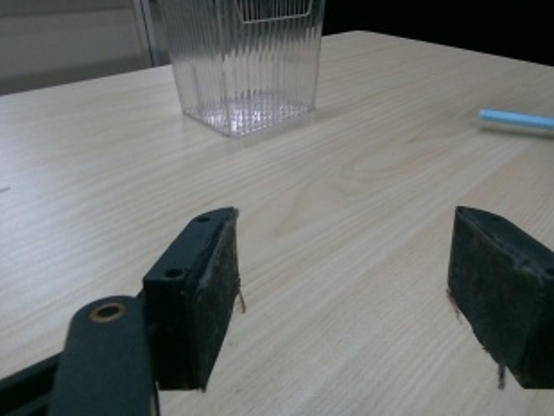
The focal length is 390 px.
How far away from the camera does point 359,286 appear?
169 mm

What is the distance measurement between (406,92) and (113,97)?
0.978 feet

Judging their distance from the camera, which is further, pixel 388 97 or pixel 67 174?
pixel 388 97

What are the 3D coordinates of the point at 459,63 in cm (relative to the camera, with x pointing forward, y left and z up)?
(51.0, -25.2, 19.9)

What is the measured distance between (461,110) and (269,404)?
33.8 centimetres

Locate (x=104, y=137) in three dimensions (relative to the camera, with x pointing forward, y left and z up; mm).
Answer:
(309, 131, 54)

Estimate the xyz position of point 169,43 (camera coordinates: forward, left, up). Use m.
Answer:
(0.317, 0.085, 0.131)

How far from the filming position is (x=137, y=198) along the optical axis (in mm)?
233

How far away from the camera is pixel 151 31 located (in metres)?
1.41

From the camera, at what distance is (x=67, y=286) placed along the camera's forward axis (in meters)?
0.17

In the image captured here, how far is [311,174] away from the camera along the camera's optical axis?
256 mm

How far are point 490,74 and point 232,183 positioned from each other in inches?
15.97

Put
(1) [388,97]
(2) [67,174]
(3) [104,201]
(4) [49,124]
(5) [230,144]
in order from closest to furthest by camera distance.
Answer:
(3) [104,201] → (2) [67,174] → (5) [230,144] → (4) [49,124] → (1) [388,97]

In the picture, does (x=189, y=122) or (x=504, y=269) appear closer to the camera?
(x=504, y=269)

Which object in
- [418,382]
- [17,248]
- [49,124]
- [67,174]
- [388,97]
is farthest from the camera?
[388,97]

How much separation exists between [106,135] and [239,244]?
0.18m

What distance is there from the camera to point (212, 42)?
0.885 ft

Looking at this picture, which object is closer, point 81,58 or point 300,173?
point 300,173

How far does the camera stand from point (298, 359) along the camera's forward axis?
0.14 m

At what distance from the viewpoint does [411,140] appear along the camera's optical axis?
0.996 feet

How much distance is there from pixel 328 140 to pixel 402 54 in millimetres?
339

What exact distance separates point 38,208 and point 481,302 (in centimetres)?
22.6

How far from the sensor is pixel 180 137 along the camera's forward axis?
308 millimetres
